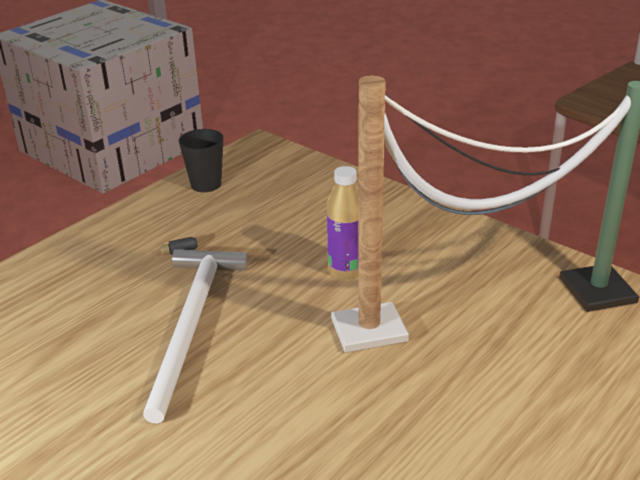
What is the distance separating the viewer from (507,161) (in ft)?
9.77

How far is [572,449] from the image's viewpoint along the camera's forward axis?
980mm

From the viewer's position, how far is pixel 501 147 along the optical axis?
104.7 cm

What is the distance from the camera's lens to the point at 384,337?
1.13m

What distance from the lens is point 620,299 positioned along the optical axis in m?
1.18

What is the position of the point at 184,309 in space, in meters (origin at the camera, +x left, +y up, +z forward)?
(0.184, -0.094, 1.171)

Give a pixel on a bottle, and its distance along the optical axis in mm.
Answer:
[343,225], 1205 mm

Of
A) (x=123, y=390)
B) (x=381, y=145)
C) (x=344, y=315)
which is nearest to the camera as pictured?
(x=381, y=145)

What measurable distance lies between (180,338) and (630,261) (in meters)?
1.73

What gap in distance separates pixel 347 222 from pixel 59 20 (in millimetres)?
2141

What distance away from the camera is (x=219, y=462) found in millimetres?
976

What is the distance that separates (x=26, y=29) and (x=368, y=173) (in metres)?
2.27

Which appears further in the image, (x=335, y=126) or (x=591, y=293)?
(x=335, y=126)

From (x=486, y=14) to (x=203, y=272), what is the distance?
3323 mm

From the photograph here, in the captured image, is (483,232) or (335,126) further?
(335,126)

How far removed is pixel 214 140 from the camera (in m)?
1.48

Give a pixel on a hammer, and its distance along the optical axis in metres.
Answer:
[188,320], 1.149 metres

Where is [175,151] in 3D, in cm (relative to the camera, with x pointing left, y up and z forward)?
(51.0, 31.3, 304.3)

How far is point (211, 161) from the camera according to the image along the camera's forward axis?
1.44 m
